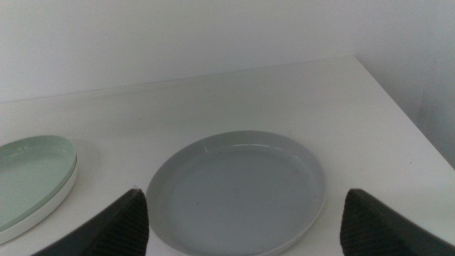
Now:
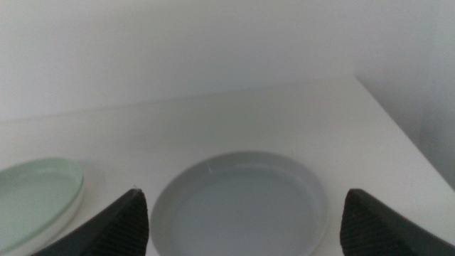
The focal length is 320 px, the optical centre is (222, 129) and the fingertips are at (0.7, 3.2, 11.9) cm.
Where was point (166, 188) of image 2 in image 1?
[161, 167]
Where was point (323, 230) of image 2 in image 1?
[320, 208]
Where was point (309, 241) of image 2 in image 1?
[306, 219]
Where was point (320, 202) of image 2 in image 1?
[318, 180]
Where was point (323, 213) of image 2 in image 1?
[321, 192]
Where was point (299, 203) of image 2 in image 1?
[297, 181]
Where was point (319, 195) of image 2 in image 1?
[317, 174]
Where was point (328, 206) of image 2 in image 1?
[326, 185]
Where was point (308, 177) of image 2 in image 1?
[306, 155]
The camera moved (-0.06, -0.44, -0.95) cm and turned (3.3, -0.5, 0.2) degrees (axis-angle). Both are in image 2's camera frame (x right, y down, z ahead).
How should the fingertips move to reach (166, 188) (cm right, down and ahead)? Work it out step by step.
Same point in image 1: (161, 167)
Lens distortion: small
With the camera's turn undone = (161, 167) rotated by (-3.3, 0.5, -0.2) degrees = (164, 186)
Shift in x = 164 - 166 = -2 px, too small to triangulate
Depth by eye ≈ 37.4 cm
Right of the camera = (x - centre x) · depth / focal length = (166 - 222) · 37.4 / 320 = -6.5 cm
Down from the camera = (y - centre y) · depth / focal length = (188 - 129) · 37.4 / 320 = 6.9 cm
Offset = (right, down, depth) - fingertips = (-6.5, 6.9, 37.4) - (0.7, 3.2, 11.9) = (-7.2, 3.7, 25.5) cm
Is that point where the fingertips would close? no
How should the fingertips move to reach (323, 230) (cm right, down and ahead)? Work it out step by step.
Same point in image 1: (320, 208)
Lens distortion: small
With the camera's turn undone = (320, 208) rotated by (-3.3, 0.5, -0.2) degrees = (325, 228)
Shift in x = 325 - 323 = 2 px, too small to triangulate
Depth by eye ≈ 29.5 cm
Right of the camera ≈ 9.2 cm
Down from the camera ≈ 9.2 cm
Offset = (right, down, depth) - fingertips = (9.2, 9.2, 29.5) - (0.7, 3.2, 11.9) = (8.5, 6.0, 17.6) cm
Is that point where the fingertips would close? no
